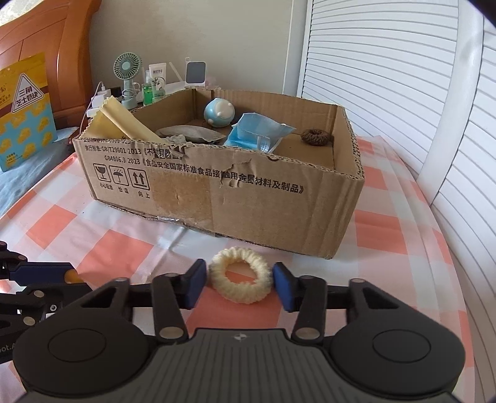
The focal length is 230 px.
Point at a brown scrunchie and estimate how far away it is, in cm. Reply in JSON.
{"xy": [317, 136], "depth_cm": 30.4}
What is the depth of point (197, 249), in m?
0.180
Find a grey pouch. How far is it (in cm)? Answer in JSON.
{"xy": [189, 135], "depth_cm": 26.1}
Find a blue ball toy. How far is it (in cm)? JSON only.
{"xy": [219, 112], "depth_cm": 31.7}
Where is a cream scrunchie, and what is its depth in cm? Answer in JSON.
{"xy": [240, 274], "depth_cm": 15.7}
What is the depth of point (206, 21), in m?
0.668
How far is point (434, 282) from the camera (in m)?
0.148
